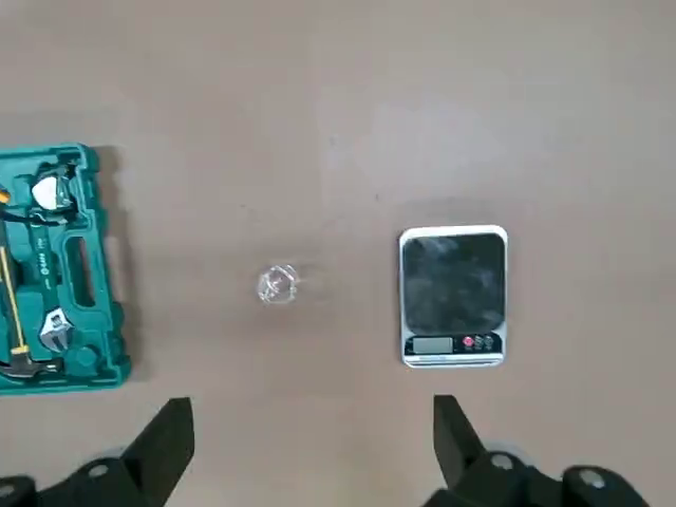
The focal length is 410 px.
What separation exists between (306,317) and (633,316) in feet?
1.546

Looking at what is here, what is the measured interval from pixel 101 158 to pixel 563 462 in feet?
2.696

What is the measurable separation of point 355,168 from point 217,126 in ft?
0.656

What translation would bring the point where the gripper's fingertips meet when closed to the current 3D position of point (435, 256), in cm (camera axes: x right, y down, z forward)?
(14.1, -5.4, 40.7)

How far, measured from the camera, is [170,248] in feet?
1.950

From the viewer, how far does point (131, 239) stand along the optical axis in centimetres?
59.4

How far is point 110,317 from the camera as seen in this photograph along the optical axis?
0.565 m

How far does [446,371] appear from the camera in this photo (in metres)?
0.608

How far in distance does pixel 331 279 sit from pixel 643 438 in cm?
53.0

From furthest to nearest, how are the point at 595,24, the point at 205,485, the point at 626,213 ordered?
the point at 205,485
the point at 626,213
the point at 595,24

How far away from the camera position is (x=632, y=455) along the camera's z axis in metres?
0.618

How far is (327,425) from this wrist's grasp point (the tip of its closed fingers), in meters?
0.518

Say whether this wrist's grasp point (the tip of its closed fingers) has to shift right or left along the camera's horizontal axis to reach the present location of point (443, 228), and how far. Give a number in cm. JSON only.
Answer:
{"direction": "right", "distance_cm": 15.1}

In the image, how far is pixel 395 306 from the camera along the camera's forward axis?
59.5cm

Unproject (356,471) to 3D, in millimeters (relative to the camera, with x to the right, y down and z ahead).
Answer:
(27, 341, 640)

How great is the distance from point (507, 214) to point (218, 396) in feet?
1.663

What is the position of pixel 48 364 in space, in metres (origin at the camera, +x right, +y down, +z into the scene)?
(-0.409, 0.154, 0.570)

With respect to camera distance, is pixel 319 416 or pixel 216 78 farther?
pixel 319 416

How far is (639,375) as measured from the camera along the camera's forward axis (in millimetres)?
598

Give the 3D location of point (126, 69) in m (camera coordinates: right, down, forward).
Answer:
(-0.292, -0.255, 0.556)

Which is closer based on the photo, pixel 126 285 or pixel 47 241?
pixel 47 241

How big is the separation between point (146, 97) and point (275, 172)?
0.672 feet

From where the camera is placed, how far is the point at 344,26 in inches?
21.13

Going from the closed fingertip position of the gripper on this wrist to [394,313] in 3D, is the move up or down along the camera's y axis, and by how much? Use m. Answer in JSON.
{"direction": "down", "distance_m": 0.030}

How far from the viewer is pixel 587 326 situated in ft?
1.932

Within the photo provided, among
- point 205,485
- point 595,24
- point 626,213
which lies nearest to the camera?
point 595,24

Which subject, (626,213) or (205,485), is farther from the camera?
(205,485)
